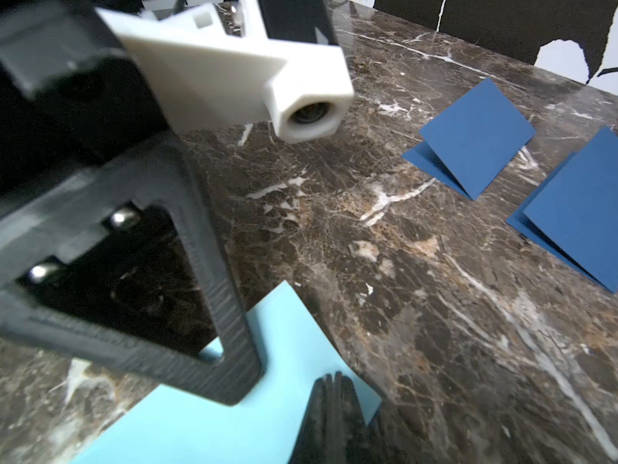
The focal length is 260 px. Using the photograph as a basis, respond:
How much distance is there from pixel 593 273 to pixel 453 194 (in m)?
0.084

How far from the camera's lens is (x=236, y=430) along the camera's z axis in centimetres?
8.4

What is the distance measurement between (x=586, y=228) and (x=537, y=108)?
17.0 centimetres

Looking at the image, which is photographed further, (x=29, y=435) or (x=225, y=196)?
(x=225, y=196)

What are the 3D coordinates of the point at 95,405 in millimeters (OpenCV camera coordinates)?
(-78, 60, 101)

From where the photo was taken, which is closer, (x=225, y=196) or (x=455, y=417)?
(x=455, y=417)

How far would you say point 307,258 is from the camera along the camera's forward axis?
5.51 inches

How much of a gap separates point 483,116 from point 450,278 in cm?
14.5

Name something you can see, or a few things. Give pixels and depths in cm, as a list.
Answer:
- pale paper (202, 434): 8.3 cm

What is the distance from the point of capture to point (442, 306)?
122 millimetres

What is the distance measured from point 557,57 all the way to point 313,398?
0.480m

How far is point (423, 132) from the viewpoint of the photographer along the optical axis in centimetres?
17.3

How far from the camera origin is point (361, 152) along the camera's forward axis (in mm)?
199

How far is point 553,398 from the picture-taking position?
0.097 meters

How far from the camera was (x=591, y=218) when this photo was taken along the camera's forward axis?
14.6cm

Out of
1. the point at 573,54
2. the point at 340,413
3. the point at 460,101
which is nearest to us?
the point at 340,413

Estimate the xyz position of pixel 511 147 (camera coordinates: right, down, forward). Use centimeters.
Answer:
(16.3, -6.3, 19.7)

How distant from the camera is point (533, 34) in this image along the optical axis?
32.9 centimetres
